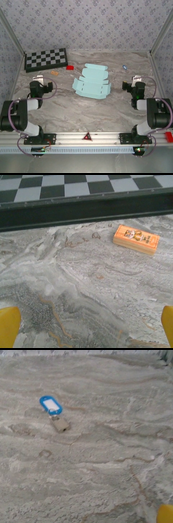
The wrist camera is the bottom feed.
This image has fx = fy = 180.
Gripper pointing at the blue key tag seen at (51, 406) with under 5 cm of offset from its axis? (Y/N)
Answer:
Y
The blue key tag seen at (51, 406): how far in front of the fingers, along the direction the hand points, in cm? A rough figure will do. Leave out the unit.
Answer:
19
